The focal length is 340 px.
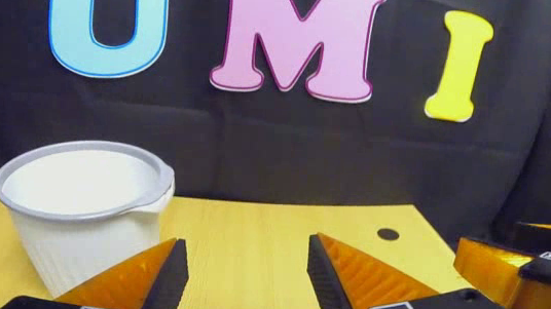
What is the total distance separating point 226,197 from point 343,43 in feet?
1.222

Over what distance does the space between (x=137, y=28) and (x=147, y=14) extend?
3.0 cm

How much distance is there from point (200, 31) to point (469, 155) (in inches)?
22.86

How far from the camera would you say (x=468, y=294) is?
7.9 cm

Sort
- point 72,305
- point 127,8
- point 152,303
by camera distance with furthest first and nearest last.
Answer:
1. point 127,8
2. point 152,303
3. point 72,305

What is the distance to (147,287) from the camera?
0.327 feet

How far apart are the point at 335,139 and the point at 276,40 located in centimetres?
21.1

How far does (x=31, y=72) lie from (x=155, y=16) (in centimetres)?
26.8

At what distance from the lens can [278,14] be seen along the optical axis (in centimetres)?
45.3

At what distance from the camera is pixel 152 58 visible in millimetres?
482

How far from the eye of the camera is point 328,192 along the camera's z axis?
60.9 centimetres

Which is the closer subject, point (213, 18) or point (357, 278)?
point (357, 278)

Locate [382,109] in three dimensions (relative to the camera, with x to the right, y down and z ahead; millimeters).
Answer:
(184, -83, 534)

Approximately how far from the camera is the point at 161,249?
132 millimetres

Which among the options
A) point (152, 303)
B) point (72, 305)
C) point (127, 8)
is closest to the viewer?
point (72, 305)

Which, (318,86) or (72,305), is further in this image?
(318,86)

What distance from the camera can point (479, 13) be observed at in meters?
0.449

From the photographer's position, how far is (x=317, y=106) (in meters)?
0.523

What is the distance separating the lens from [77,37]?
1.446ft

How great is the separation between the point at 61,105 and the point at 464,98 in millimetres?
729

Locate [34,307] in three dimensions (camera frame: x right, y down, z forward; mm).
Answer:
(-66, 53, 66)

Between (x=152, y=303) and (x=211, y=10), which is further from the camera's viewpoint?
(x=211, y=10)

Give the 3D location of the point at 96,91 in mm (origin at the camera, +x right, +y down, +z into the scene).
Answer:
(-307, -118, 494)
